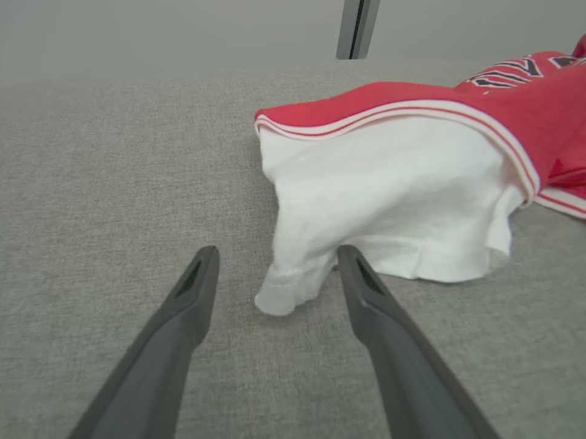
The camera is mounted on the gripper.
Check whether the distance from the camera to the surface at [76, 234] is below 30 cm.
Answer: yep
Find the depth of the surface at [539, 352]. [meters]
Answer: 0.109
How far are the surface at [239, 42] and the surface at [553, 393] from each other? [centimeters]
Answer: 62.5
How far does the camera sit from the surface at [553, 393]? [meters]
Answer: 0.101
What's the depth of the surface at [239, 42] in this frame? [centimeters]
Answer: 55.5
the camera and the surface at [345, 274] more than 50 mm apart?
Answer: yep
